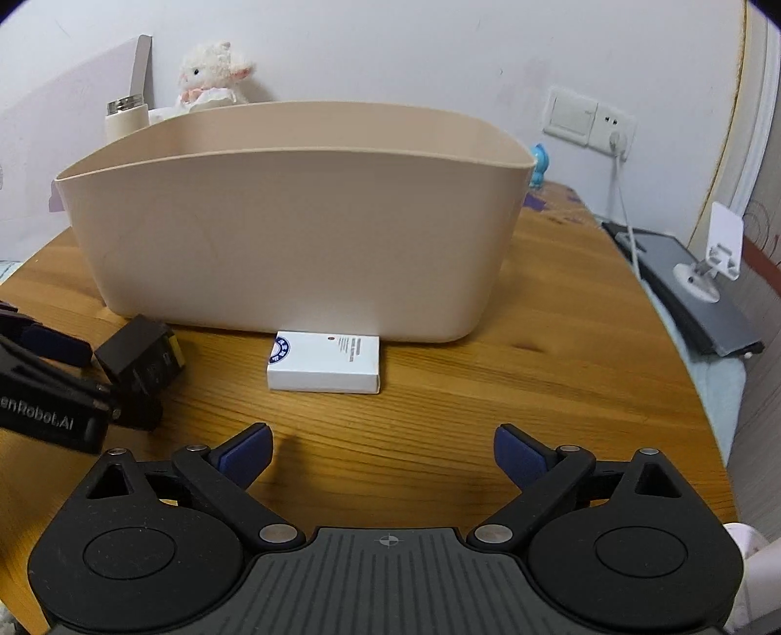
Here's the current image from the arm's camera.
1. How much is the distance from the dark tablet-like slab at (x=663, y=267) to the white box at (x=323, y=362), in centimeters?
54.3 cm
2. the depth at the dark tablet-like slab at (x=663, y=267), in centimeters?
44.2 cm
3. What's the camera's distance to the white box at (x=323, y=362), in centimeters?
18.4 cm
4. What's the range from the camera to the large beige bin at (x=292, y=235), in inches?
6.0 in
